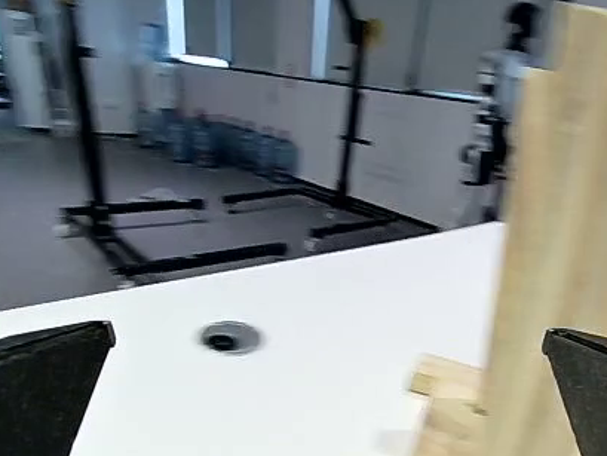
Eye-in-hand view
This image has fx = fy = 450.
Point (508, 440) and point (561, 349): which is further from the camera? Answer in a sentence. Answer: For point (508, 440) versus point (561, 349), the deeper object is point (508, 440).
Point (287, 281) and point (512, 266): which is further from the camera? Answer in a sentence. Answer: For point (287, 281) versus point (512, 266), the deeper object is point (287, 281).
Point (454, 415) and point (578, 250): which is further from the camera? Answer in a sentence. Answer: For point (454, 415) versus point (578, 250), the deeper object is point (454, 415).
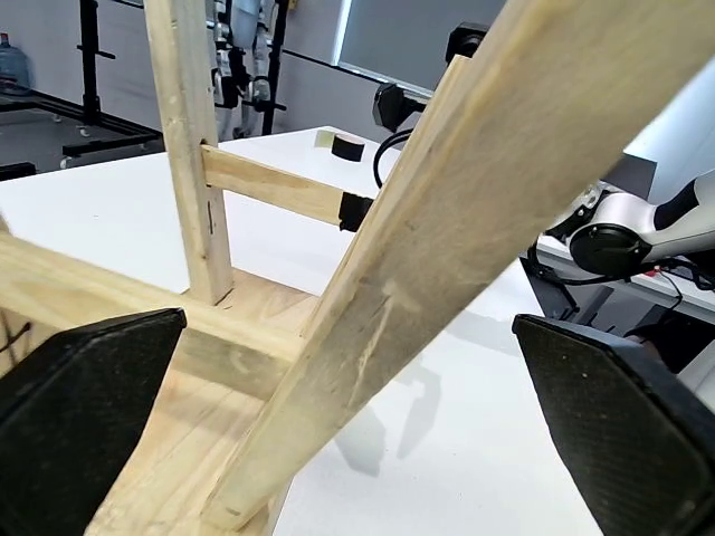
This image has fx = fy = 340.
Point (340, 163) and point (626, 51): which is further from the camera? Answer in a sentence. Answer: For point (340, 163) versus point (626, 51), the deeper object is point (340, 163).
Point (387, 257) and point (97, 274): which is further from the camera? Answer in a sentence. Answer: For point (387, 257) versus point (97, 274), the deeper object is point (97, 274).
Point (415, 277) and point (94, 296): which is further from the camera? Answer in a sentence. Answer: For point (415, 277) versus point (94, 296), the deeper object is point (94, 296).
